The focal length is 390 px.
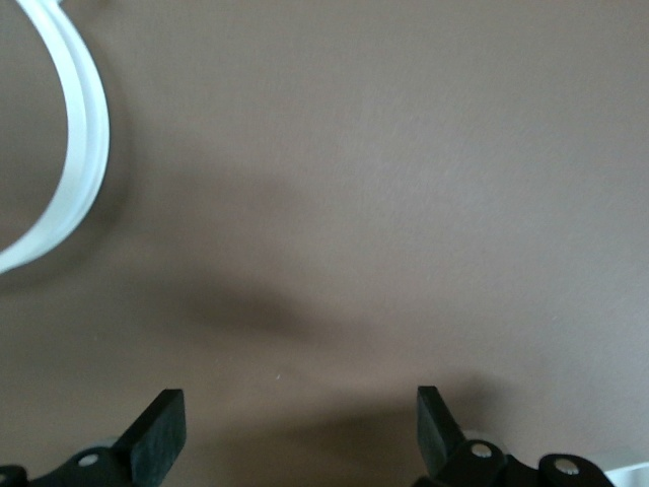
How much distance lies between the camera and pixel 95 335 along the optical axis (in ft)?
0.70

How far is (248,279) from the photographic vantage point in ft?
0.71

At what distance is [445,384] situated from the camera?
24.6 centimetres

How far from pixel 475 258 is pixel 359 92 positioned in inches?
4.52

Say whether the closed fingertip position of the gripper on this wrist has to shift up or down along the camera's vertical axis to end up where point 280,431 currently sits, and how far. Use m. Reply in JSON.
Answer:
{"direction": "down", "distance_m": 0.050}

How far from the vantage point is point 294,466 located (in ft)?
0.81

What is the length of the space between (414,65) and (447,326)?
149 mm

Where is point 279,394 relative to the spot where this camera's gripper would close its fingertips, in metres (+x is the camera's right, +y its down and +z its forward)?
(-0.019, 0.025, 0.070)

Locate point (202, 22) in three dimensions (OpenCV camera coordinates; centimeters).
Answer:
(-6.1, -10.9, 18.9)

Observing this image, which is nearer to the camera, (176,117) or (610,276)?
(176,117)

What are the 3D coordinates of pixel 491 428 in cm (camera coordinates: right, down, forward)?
(10.8, 11.9, 25.7)

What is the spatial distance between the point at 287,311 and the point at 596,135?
8.06 inches

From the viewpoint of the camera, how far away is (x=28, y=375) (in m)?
0.21

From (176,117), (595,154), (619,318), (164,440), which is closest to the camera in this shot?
(164,440)

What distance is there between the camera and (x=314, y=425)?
24.1 cm

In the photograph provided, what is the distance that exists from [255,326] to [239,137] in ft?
0.34

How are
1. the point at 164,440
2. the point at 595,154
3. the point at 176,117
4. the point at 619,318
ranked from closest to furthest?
the point at 164,440 → the point at 176,117 → the point at 595,154 → the point at 619,318

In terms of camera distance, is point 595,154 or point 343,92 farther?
point 595,154

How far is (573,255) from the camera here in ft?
0.78

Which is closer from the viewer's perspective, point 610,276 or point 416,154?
point 416,154

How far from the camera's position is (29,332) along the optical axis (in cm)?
20.9

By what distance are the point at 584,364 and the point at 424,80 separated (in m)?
0.21

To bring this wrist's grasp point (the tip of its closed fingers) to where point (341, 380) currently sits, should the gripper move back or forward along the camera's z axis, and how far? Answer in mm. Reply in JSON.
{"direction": "forward", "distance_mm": 73}

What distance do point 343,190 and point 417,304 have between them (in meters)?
0.08

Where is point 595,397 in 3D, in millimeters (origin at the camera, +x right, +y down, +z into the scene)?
(180, 100, 262)

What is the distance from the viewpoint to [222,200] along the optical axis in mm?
207

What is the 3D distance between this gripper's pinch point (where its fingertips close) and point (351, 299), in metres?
0.07
